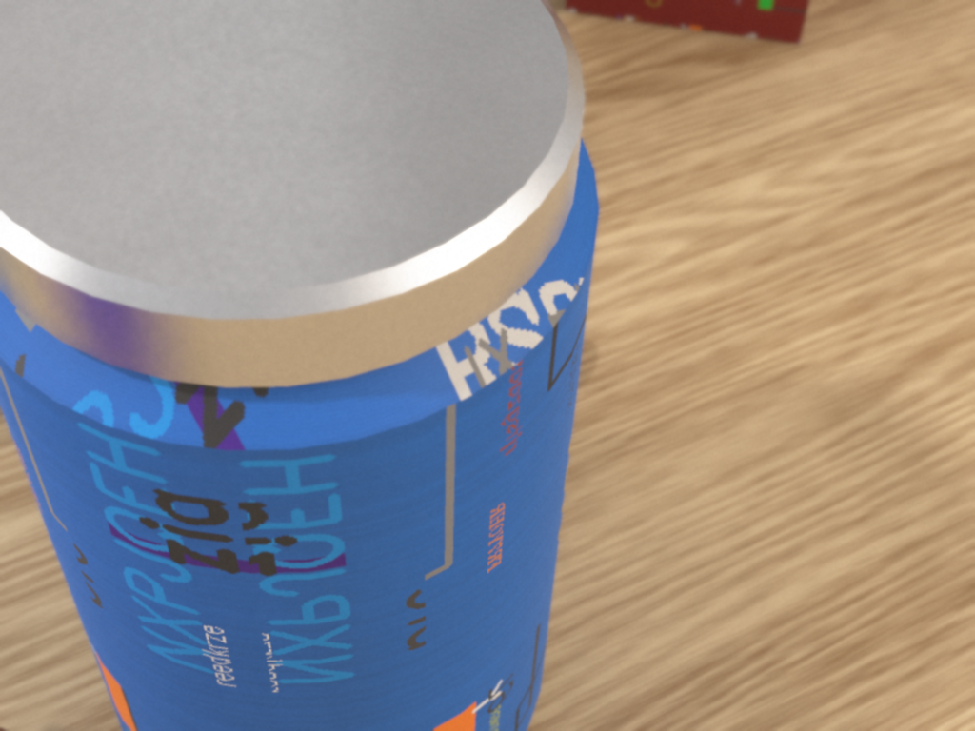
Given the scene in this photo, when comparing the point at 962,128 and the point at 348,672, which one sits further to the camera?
the point at 962,128

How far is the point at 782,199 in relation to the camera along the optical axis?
1.199 ft

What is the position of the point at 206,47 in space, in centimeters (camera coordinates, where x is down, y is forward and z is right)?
(-3.8, 17.1, -3.3)

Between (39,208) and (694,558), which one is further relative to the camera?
(694,558)

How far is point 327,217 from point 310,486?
32 mm

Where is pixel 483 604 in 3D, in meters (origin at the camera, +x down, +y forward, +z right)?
(0.034, 0.205, -0.001)

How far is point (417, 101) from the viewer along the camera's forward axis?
166 millimetres

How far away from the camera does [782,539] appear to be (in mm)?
301

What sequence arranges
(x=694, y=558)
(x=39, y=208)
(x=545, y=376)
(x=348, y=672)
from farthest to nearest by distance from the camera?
1. (x=694, y=558)
2. (x=348, y=672)
3. (x=545, y=376)
4. (x=39, y=208)

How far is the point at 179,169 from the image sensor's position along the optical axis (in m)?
0.157

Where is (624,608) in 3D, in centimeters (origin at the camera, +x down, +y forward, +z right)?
(4.9, 28.9, 2.7)

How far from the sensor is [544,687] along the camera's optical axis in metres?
0.278

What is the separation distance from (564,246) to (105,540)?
6.9cm

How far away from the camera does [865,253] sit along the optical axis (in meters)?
0.354

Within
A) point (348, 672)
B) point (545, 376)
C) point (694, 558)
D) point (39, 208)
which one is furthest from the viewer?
point (694, 558)

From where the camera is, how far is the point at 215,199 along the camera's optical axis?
155 mm

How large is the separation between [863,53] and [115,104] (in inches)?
11.28

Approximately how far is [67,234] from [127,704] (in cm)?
10.7

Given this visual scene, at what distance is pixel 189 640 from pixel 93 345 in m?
0.056

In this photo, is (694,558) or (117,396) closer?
(117,396)

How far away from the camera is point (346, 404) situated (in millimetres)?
159

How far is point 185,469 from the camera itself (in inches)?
6.40

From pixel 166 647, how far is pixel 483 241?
0.270 feet
